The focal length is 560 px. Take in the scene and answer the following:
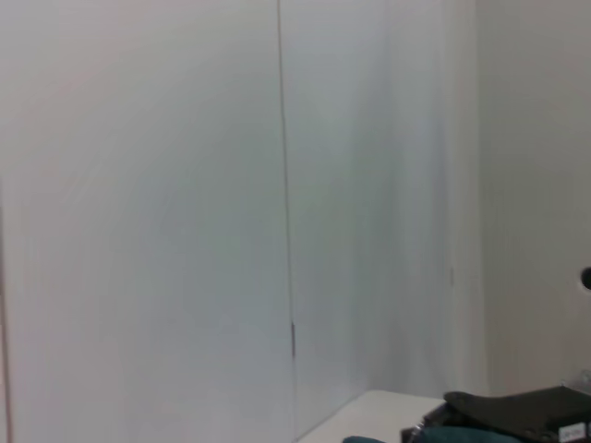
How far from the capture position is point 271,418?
652mm

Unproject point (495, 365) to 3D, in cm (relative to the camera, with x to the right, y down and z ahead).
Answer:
(56.7, 39.2, 156.3)

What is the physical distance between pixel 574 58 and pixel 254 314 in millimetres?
1229

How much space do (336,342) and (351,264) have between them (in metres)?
0.12

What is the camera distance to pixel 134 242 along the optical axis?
0.47 m

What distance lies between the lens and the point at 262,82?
64.3 cm

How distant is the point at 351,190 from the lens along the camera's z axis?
84.4 centimetres

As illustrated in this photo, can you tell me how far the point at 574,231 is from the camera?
1.44 m

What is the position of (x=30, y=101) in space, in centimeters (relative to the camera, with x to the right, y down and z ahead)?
(-18.0, -8.5, 39.3)

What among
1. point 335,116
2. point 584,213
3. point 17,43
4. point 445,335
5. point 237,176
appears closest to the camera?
point 17,43

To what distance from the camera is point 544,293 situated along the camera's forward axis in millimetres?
1487

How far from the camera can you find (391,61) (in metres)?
0.99

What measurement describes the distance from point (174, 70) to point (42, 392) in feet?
0.96

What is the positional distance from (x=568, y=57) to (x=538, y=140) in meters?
0.22

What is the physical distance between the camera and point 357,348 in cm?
86.0

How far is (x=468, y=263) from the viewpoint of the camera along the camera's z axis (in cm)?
143.5

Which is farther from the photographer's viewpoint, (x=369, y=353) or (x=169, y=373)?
(x=369, y=353)

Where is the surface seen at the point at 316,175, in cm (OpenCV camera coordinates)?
(3.6, -6.5, 75.0)

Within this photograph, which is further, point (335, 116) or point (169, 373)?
point (335, 116)

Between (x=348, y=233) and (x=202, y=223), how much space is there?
33.3 cm

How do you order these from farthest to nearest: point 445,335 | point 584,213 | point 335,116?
1. point 584,213
2. point 445,335
3. point 335,116

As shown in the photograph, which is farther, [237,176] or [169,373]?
[237,176]

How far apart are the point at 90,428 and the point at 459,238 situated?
3.605ft
